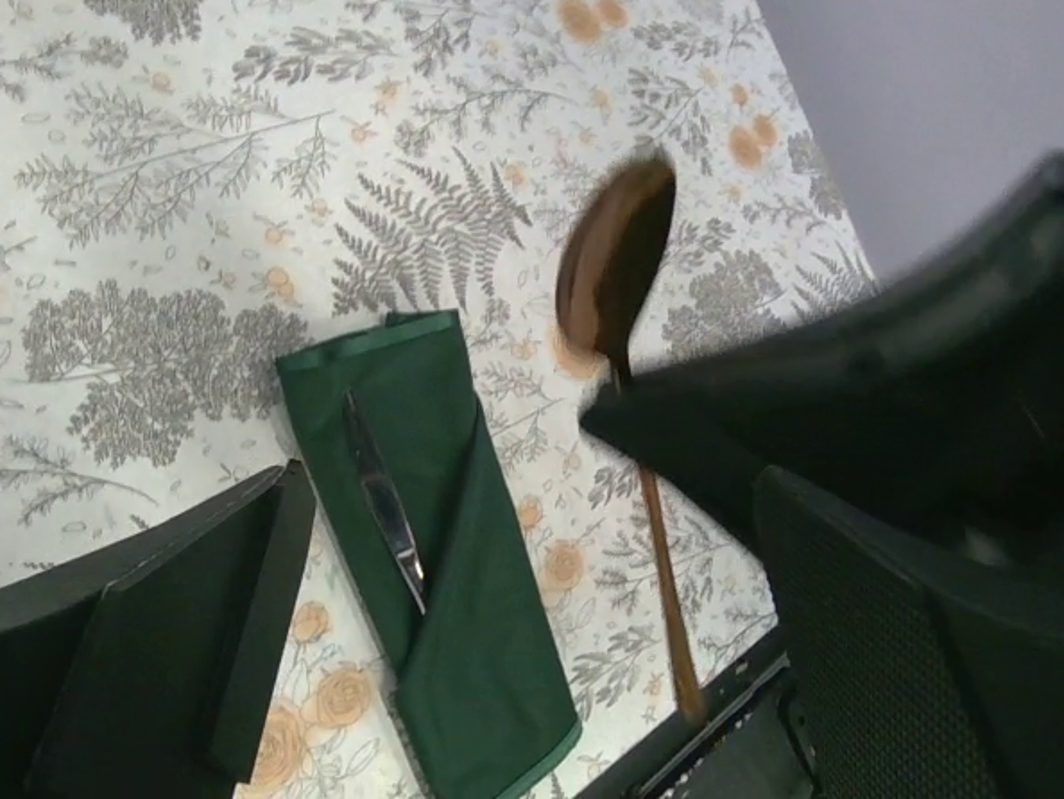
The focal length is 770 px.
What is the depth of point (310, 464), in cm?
38.3
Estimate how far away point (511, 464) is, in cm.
45.7
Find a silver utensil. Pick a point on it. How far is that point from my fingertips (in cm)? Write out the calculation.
Where the fingertips would meet: pixel (528, 474), depth ≈ 14.9 cm
Silver utensil: pixel (386, 504), depth ≈ 39.8 cm
Forward = object depth − fingertip depth = 39.8 − 14.9 = 24.9 cm
Right of the fingertips ≈ -7.7 cm
Down from the fingertips ≈ 4.7 cm
Straight-line distance = √(forward² + right² + down²) = √(24.9² + (-7.7)² + 4.7²) = 26.5 cm
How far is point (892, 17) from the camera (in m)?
0.711
